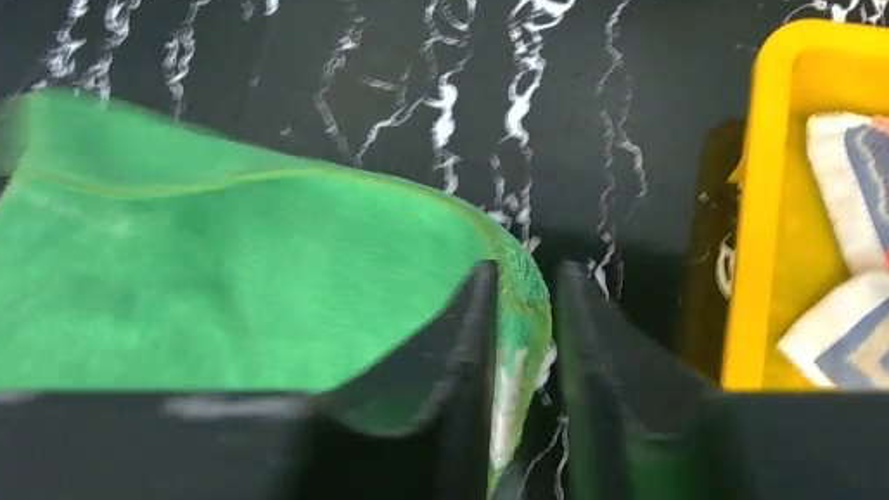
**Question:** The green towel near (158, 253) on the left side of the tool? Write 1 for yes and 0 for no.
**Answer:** 1

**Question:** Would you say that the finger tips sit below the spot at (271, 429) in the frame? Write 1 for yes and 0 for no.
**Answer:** 0.

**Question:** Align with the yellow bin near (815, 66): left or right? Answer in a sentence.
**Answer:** Measured against the claw, the yellow bin near (815, 66) lies right.

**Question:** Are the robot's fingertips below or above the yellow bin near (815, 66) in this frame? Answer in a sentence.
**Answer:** The robot's fingertips appear below the yellow bin near (815, 66) in the frame.

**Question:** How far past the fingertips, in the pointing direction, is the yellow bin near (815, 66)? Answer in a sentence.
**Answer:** The gripper's remaining advance to be level with the yellow bin near (815, 66) is 4.5 inches.

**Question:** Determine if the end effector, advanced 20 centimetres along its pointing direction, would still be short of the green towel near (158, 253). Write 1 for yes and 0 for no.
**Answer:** 0

